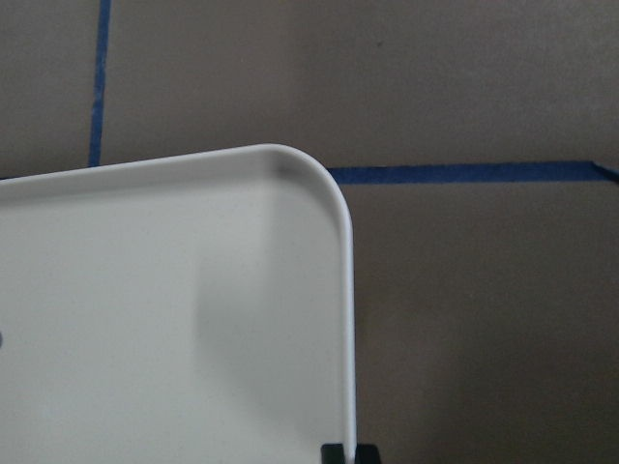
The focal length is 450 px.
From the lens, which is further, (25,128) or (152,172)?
(25,128)

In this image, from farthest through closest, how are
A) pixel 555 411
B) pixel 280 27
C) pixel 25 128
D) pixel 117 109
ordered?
pixel 25 128, pixel 117 109, pixel 280 27, pixel 555 411

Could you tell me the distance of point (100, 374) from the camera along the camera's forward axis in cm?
22.3

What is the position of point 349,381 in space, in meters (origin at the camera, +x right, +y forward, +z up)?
(0.014, 0.163, -0.055)

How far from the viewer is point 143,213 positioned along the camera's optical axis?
226mm

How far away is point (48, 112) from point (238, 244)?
225 mm

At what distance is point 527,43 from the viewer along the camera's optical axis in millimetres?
222

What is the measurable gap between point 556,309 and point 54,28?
0.385 metres

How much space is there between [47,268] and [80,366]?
5.7 centimetres

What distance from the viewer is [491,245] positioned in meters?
0.220

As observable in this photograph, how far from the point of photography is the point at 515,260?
8.50 inches

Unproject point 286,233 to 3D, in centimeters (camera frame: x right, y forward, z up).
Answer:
(-1.1, 19.9, -0.1)

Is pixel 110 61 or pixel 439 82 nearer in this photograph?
pixel 439 82

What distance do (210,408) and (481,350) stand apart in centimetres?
13.1

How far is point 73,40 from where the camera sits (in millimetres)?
329

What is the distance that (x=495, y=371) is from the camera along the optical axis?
214 millimetres

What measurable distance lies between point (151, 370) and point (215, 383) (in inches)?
1.39

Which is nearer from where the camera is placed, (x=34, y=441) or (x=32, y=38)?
(x=34, y=441)

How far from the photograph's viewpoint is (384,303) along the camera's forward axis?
0.769ft

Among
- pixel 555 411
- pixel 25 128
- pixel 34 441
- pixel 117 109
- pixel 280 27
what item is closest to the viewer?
pixel 555 411

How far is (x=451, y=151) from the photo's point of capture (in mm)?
230

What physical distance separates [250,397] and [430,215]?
4.91 inches

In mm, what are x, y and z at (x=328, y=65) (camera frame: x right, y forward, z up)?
(10, 257, 95)
